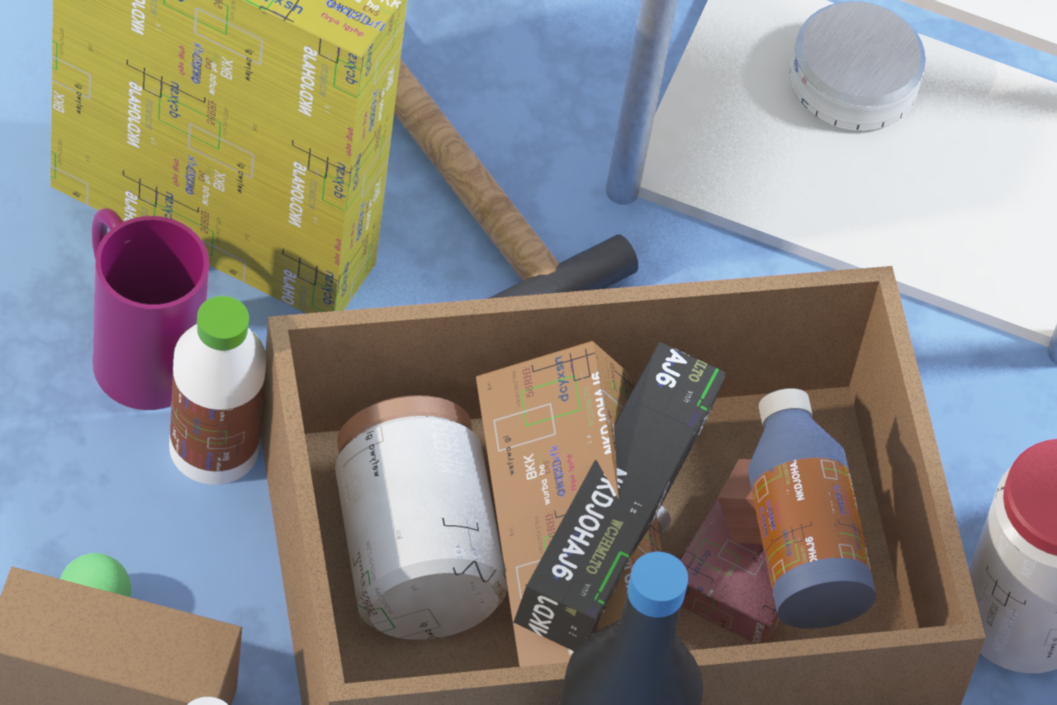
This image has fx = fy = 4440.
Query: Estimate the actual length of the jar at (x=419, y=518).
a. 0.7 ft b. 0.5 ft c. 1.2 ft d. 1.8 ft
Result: b
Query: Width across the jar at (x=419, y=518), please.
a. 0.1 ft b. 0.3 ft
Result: b
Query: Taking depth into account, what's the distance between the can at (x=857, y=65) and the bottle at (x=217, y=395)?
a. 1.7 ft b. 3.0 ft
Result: a
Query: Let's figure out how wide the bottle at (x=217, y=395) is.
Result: 0.2 ft.
